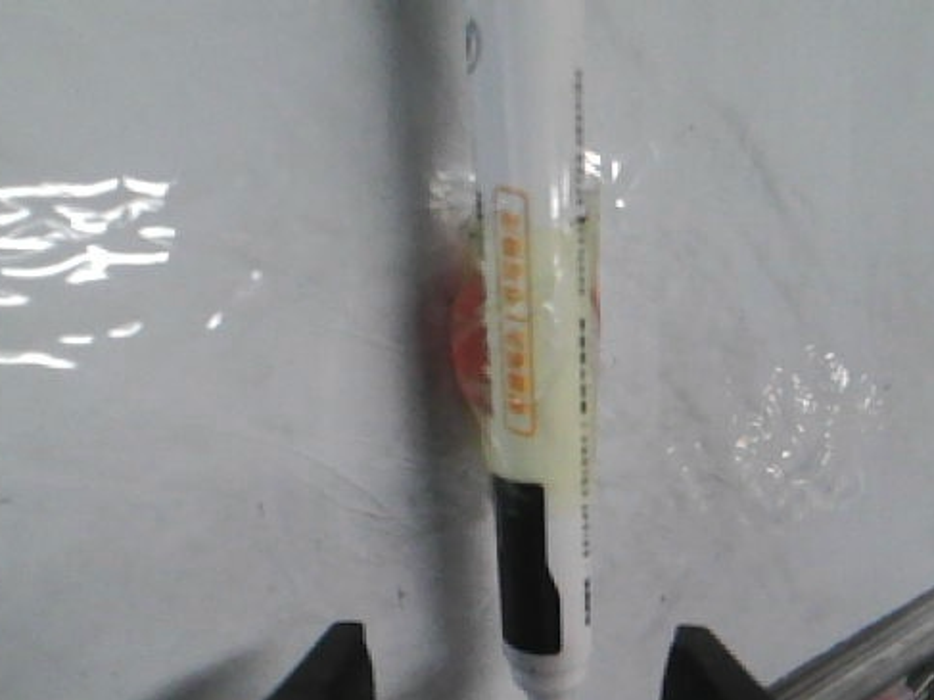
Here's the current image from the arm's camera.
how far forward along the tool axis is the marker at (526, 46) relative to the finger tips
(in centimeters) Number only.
3.2
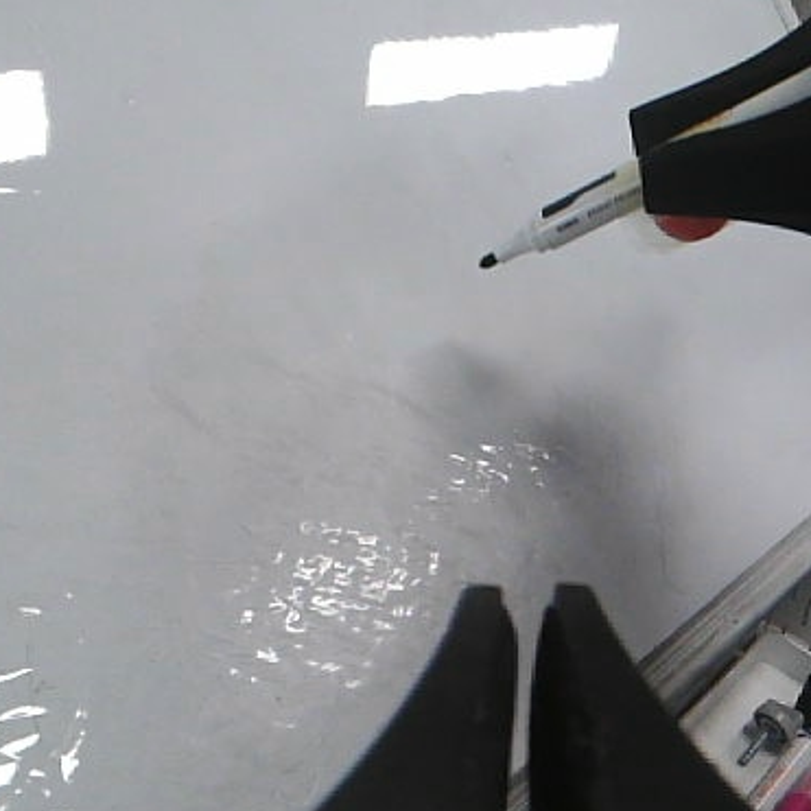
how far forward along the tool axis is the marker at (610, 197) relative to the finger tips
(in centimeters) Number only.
24.4
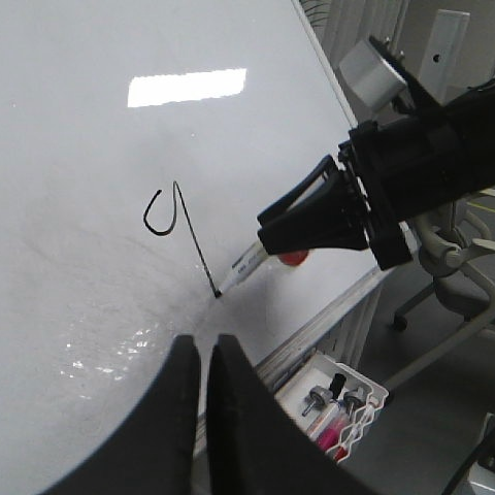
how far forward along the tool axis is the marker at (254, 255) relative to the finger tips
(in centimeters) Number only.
28.5
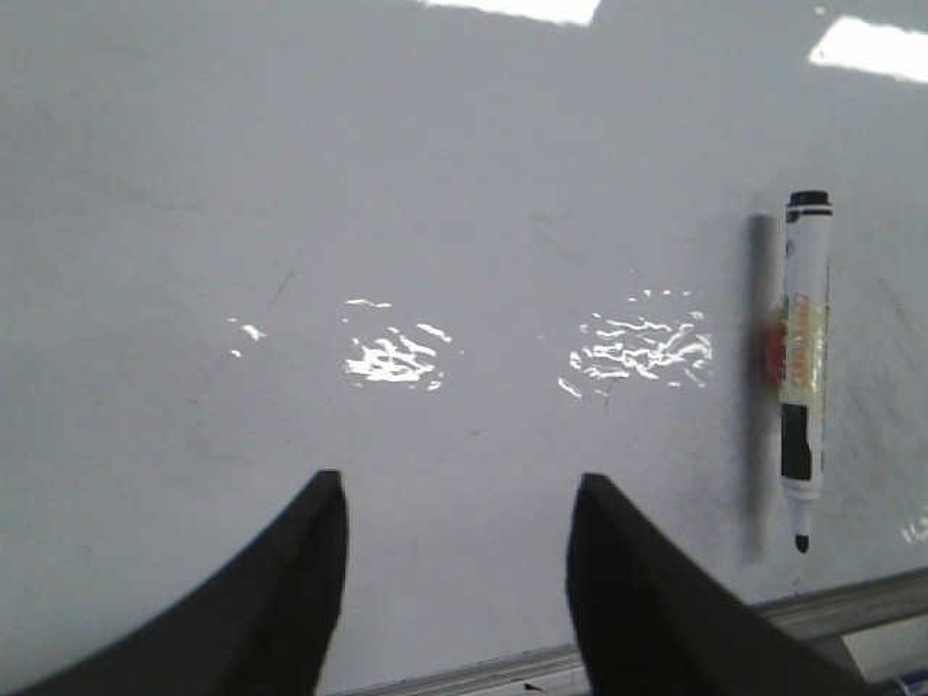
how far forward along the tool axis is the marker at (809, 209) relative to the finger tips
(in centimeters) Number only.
16.7
